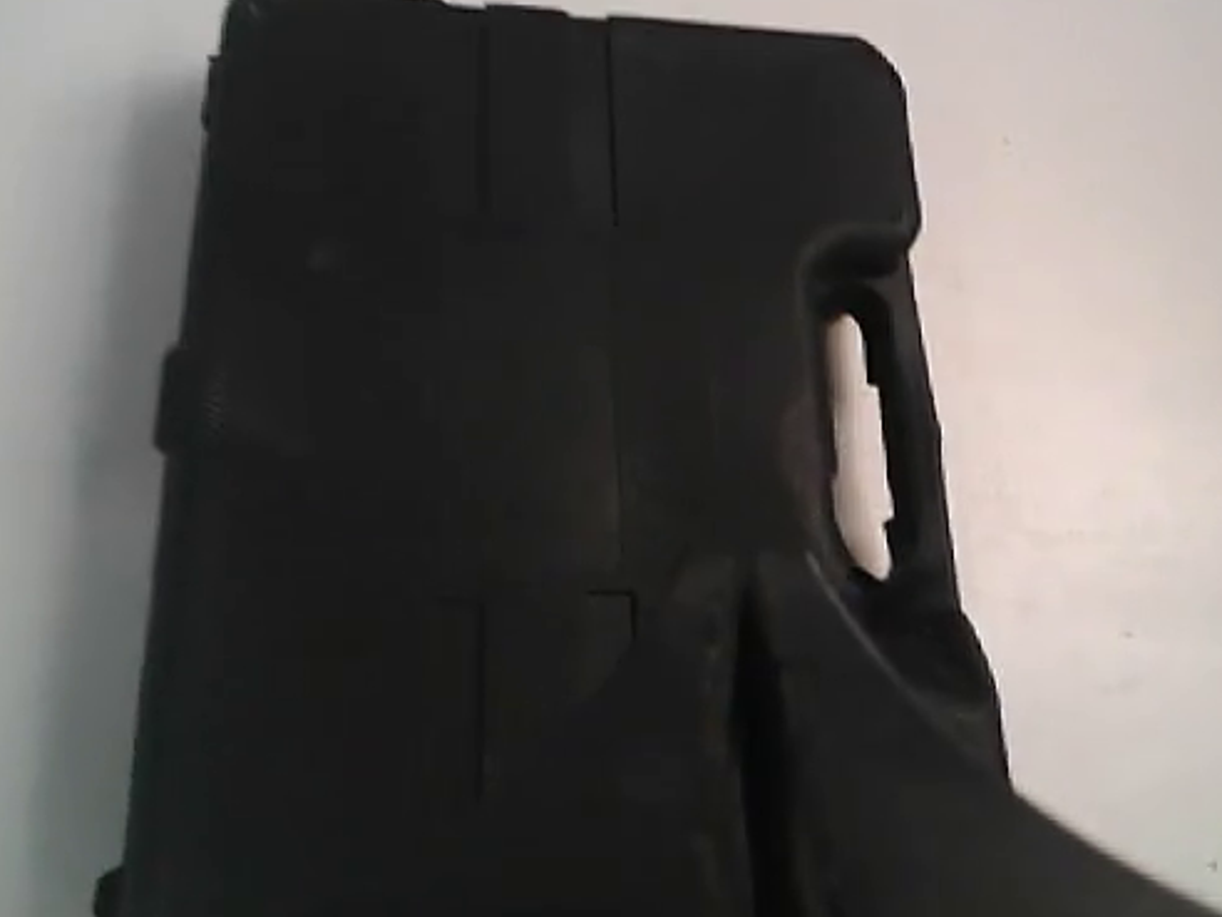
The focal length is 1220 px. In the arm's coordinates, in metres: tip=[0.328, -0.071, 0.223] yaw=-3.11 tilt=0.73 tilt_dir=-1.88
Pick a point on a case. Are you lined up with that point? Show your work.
Case: pixel (493, 346)
Spot straight below the gripper: (512, 737)
Offset right in the picture ≈ -0.010 m
Offset up in the picture ≈ 0.097 m
Picture right, in the arm's axes = (cos(yaw), sin(yaw)) = (cos(-3.11), sin(-3.11)) = (-1.000, -0.032)
Picture up, in the arm's axes = (-sin(yaw), cos(yaw)) = (0.032, -1.000)
Move = offset right × picture right + offset up × picture up = -0.010 × (-1.000, -0.032) + 0.097 × (0.032, -1.000) = (0.013, -0.097) m
New position = tip + move = (0.328, -0.071) + (0.013, -0.097) = (0.341, -0.168) m
Distance to move = √(0.013² + (-0.097)²) = 0.098 m
Lined up (within 0.02 m)? 0.098 ≥ 0.02, so no
